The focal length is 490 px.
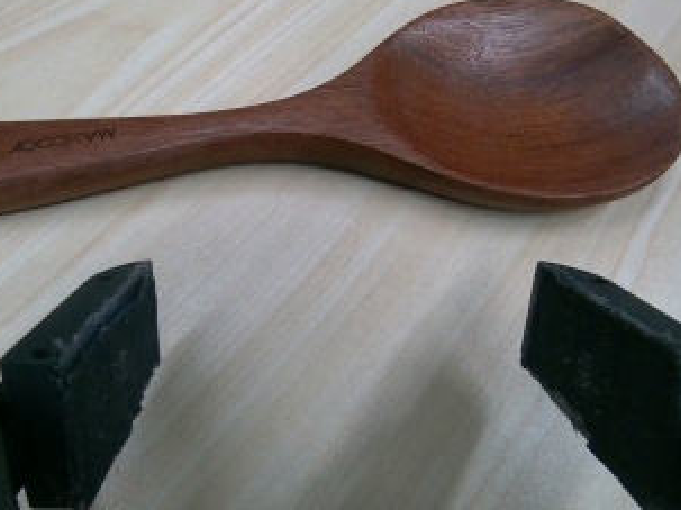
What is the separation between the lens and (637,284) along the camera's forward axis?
0.134 meters

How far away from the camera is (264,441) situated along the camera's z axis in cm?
10.4

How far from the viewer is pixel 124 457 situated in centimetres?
9.8

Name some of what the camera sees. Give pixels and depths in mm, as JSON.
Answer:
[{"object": "spoon", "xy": [522, 95], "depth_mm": 152}]

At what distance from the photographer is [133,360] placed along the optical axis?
0.079m

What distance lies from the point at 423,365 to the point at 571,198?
0.189 feet

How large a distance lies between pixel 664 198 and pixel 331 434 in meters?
0.119

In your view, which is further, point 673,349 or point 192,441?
point 192,441

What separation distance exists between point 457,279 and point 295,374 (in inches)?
1.90

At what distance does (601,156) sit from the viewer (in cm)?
14.0

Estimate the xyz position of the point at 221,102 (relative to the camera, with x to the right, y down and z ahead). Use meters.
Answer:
(-0.036, -0.046, 0.144)

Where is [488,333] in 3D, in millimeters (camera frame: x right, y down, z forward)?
(36, 19, 123)

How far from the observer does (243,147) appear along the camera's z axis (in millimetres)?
126

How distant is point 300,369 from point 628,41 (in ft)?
0.459

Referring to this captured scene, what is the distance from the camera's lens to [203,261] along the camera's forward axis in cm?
12.0

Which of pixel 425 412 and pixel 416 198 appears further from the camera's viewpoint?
pixel 416 198

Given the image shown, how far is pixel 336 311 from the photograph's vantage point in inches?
4.70

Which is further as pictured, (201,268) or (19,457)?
(201,268)
